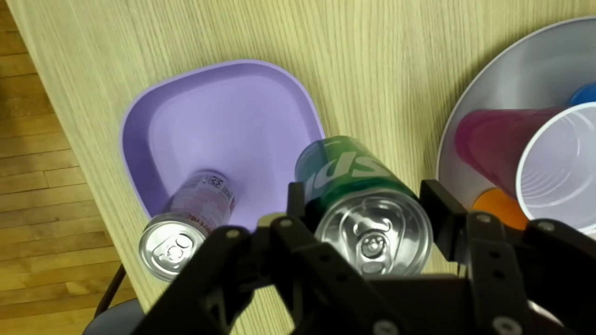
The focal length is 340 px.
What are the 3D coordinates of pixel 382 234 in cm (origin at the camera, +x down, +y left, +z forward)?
(3.0, -3.7, 15.2)

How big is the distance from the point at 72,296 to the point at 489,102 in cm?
151.2

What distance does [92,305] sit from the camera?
1.300 meters

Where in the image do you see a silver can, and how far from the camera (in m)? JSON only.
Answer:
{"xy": [200, 213], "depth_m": 0.266}

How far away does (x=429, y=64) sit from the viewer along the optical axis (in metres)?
0.324

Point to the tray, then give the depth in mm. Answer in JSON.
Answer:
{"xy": [223, 107], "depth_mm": 329}

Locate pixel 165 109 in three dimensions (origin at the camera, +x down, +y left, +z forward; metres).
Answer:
(-0.056, 0.131, 0.330)

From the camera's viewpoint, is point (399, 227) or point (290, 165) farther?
point (290, 165)

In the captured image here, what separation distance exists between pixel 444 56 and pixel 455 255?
24.6cm

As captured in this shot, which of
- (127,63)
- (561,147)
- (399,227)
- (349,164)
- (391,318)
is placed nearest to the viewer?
(391,318)

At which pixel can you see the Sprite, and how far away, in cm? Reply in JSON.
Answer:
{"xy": [368, 210], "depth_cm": 14.9}

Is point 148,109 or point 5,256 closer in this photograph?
point 148,109

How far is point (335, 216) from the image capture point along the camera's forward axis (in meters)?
0.148

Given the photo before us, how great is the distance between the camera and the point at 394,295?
0.091 metres

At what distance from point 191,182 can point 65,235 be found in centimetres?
116.7

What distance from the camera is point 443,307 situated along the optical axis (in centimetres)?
8.7

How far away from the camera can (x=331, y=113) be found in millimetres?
336

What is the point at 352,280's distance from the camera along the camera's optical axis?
0.088 m

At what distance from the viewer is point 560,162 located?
28.2cm

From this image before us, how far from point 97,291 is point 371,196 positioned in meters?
1.453
